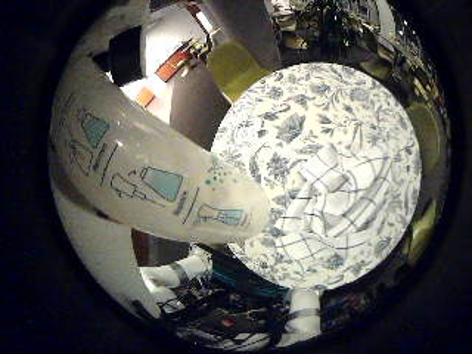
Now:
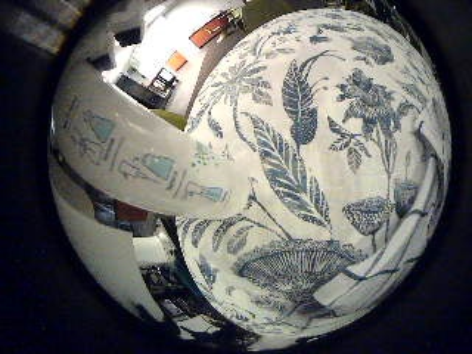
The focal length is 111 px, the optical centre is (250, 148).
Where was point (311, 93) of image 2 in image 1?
[258, 168]
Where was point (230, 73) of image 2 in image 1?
[225, 155]
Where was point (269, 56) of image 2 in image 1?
[241, 147]
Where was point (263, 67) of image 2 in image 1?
[240, 154]
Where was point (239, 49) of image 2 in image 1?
[223, 135]
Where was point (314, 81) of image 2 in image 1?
[259, 163]
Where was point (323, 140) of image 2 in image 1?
[263, 183]
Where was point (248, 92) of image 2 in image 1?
[237, 168]
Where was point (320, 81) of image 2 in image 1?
[261, 162]
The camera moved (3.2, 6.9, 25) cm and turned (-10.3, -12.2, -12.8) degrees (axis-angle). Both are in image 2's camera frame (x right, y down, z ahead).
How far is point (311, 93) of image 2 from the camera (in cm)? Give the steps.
In image 1: (258, 168)
Lens distortion: too large to triangulate
Depth by eye ≈ 9.4 cm
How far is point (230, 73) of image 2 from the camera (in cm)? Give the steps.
In image 1: (225, 155)
Lens distortion: too large to triangulate
Depth by eye ≈ 16.7 cm
